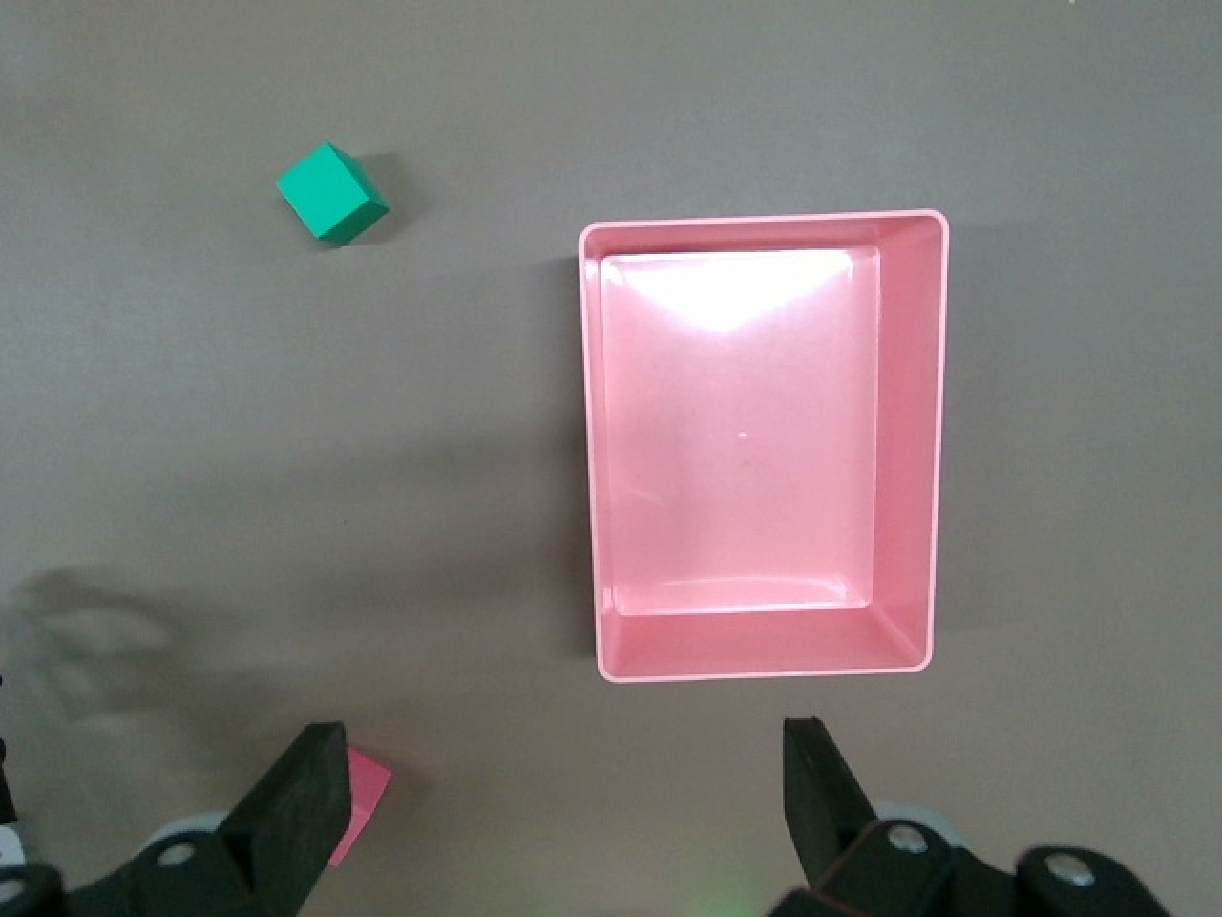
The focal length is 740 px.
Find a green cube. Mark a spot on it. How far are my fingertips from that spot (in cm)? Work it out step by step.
Where the fingertips would meet: pixel (566, 730), depth ≈ 16.4 cm
Green cube: pixel (329, 190), depth ≈ 52.1 cm
Ahead = object depth − fingertip depth = 52.1 − 16.4 = 35.7 cm
Right of the fingertips ≈ -19.2 cm
Down from the fingertips ≈ -25.2 cm
Straight-line distance = √(ahead² + right² + down²) = √(35.7² + (-19.2)² + (-25.2)²) = 47.7 cm
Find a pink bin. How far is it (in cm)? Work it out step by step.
Location: (766, 352)
Opposite edges: (588, 453), (938, 440)
Span in the image = √((938 − 588)² + (453 − 440)²) = 350 px
Actual span ≈ 25.4 cm
Distance = focal length × actual span ÷ span in the image = 740 × 25.4 ÷ 350 = 53.7 cm
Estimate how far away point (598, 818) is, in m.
0.669
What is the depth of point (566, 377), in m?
0.594
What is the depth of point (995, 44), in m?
0.542
